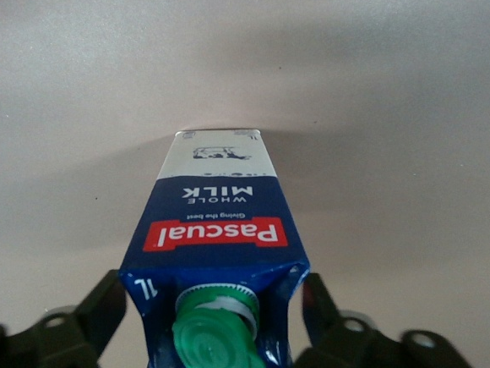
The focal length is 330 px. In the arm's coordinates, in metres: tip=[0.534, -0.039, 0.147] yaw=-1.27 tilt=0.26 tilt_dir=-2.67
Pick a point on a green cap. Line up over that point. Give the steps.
Green cap: at (214, 337)
Spot straight below the gripper: (216, 179)
Error right in the image ~ 0.002 m
Error up in the image ~ 0.023 m (measured in the arm's xy plane; from this camera angle, the point appears below the landing spot)
Image right, in the arm's axes = (cos(yaw), sin(yaw)) = (cos(-1.27), sin(-1.27)) = (0.296, -0.955)
Image up, in the arm's axes = (-sin(yaw), cos(yaw)) = (0.955, 0.296)
Move = error right * image right + error up * image up = 0.002 * (0.296, -0.955) + 0.023 * (0.955, 0.296) = (0.023, 0.005) m
Goal = tip + move = (0.534, -0.039) + (0.023, 0.005) = (0.557, -0.034) m
Length of the move = sqrt(0.023**2 + 0.005**2) = 0.024 m
Lined up before the move (within 0.02 m)? 0.024 >= 0.02, so no
